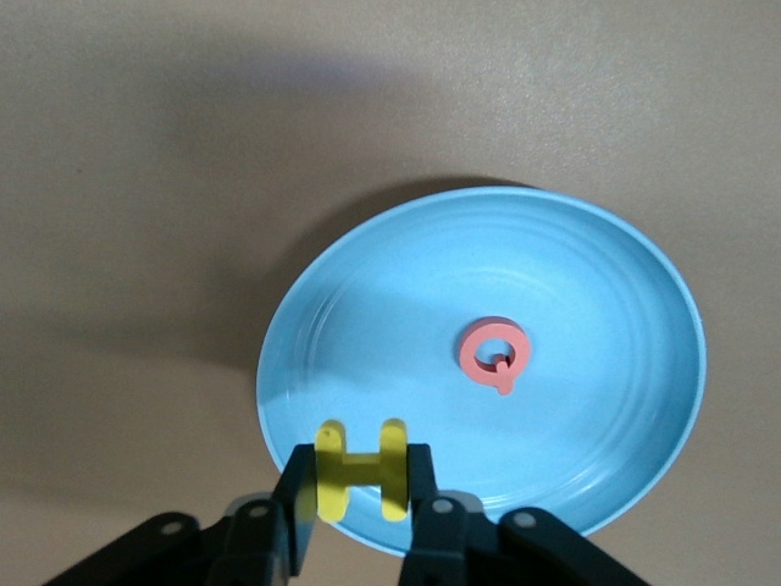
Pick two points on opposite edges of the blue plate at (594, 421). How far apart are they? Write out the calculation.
True size ≈ 18.6 cm
Edge pixels: (284, 299), (701, 399)
Size in pixels = sqrt((701 - 284)^2 + (399 - 299)^2) = 429 px
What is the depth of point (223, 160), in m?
0.19
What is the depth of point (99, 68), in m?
0.18
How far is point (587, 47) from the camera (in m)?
0.18
